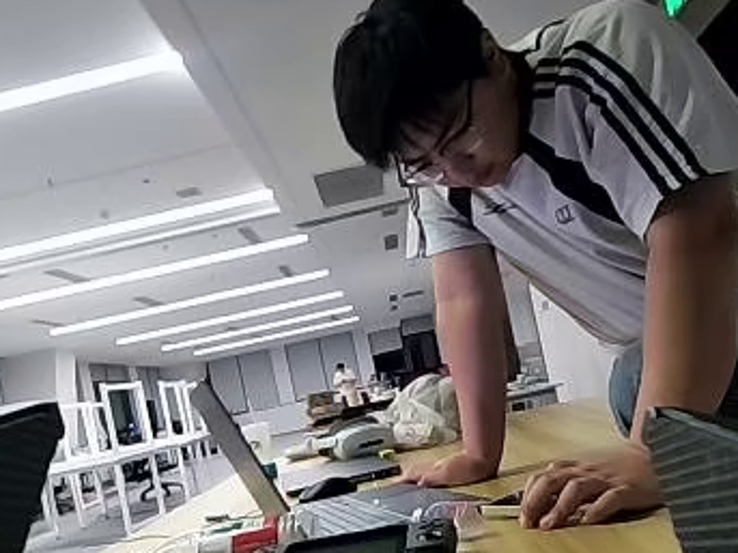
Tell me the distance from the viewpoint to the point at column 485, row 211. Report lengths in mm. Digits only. 1031
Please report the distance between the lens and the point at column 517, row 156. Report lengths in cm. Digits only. 93.4
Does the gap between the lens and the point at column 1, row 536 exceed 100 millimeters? nope
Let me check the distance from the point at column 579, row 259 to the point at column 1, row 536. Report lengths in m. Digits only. 0.953
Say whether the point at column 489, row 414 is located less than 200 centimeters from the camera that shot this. yep
